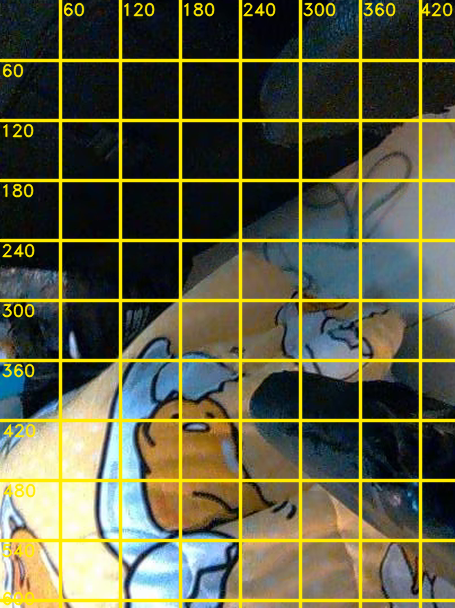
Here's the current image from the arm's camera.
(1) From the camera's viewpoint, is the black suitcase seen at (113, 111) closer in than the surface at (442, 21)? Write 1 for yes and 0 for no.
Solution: 0
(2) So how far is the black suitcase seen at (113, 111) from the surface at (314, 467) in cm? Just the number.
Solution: 57.1
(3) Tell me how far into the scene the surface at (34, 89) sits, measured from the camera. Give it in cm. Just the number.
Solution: 50.6
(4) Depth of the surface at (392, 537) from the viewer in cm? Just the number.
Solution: 6.2
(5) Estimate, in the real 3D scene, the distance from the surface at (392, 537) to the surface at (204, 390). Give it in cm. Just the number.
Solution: 41.6
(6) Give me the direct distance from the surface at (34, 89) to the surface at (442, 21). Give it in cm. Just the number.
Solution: 54.6
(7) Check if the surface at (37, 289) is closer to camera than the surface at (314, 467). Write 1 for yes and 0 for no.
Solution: 0
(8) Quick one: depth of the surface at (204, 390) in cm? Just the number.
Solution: 47.1
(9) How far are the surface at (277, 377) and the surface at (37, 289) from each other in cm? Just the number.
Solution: 125.0
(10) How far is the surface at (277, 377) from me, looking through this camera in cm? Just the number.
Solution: 9.8
